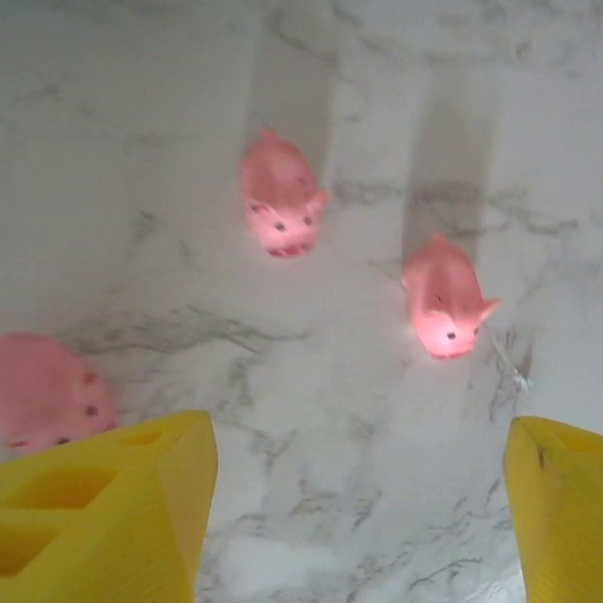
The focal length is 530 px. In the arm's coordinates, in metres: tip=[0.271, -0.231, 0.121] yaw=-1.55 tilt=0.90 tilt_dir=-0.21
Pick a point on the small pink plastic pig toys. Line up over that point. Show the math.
Small pink plastic pig toys: at (440, 300)
Spot straight below the gripper: (281, 456)
Gap right in the picture ≈ 0.054 m
Gap up in the picture ≈ 0.058 m
Picture right, in the arm's axes = (cos(yaw), sin(yaw)) = (cos(-1.55), sin(-1.55)) = (0.021, -1.000)
Picture up, in the arm's axes = (-sin(yaw), cos(yaw)) = (1.000, 0.021)
Move = gap right × picture right + gap up × picture up = 0.054 × (0.021, -1.000) + 0.058 × (1.000, 0.021) = (0.059, -0.053) m
Goal = tip + move = (0.271, -0.231) + (0.059, -0.053) = (0.330, -0.284) m
Distance to move = √(0.059² + (-0.053)²) = 0.079 m
Lined up already (within 0.02 m)? 0.079 ≥ 0.02, so no
